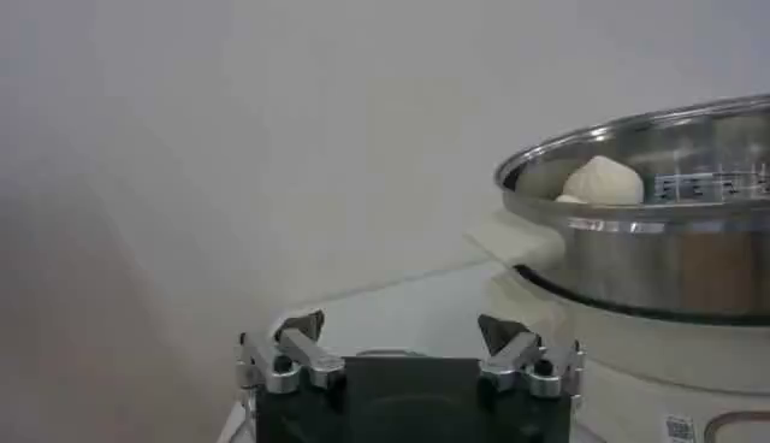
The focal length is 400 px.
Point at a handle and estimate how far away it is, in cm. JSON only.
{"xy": [520, 242], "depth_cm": 27.9}
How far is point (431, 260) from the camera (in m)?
0.692
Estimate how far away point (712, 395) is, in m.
0.241
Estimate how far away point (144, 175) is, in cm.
63.3
